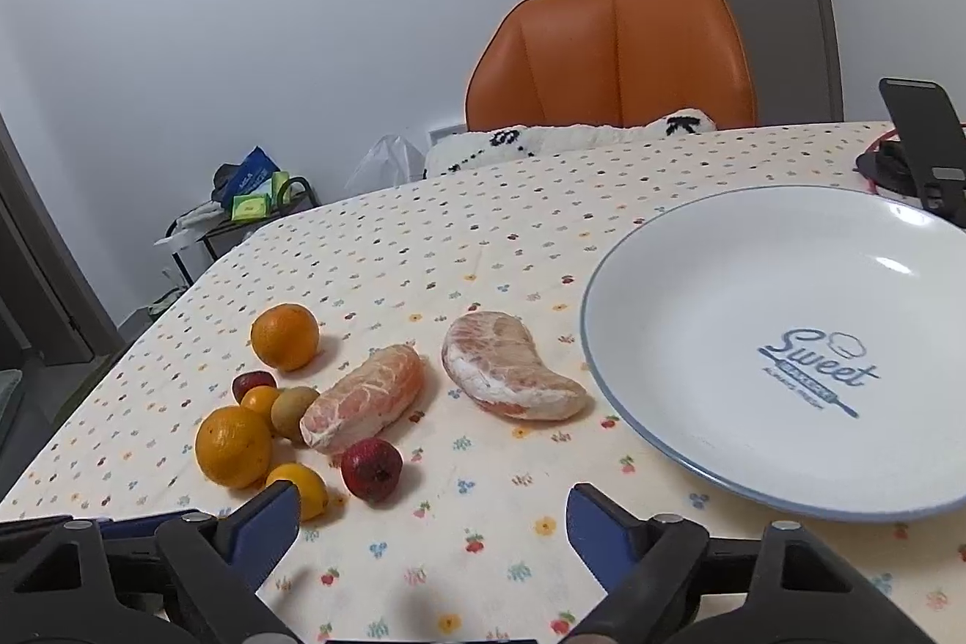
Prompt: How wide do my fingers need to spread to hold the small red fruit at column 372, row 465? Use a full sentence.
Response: The estimated width of the small red fruit at column 372, row 465 is 24 mm.

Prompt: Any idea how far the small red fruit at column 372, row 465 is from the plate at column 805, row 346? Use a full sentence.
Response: The 3D distance between the small red fruit at column 372, row 465 and the plate at column 805, row 346 comes to 190 mm.

